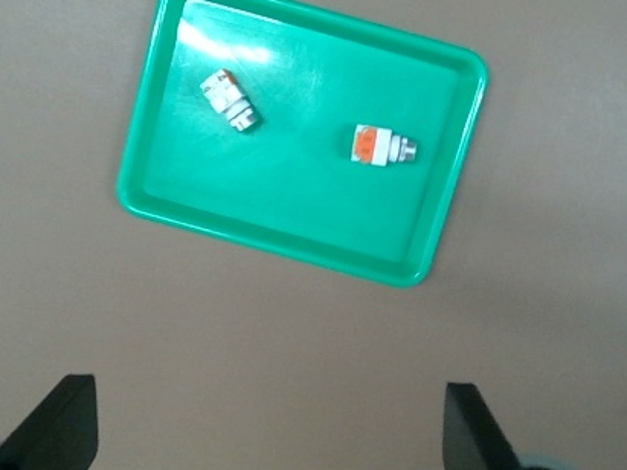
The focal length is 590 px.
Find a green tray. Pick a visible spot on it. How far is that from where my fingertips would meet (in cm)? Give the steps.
Where the fingertips would meet: pixel (271, 416), depth ≈ 16.4 cm
Green tray: pixel (278, 186), depth ≈ 63.4 cm
Ahead = object depth - fingertip depth = 63.4 - 16.4 = 47.0 cm
Right of the fingertips ≈ -2.2 cm
Down from the fingertips ≈ -6.8 cm
Total distance = √(ahead² + right² + down²) = √(47.0² + (-2.2)² + (-6.8)²) = 47.5 cm
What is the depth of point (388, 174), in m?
0.630
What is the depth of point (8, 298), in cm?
65.9
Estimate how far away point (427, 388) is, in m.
0.668
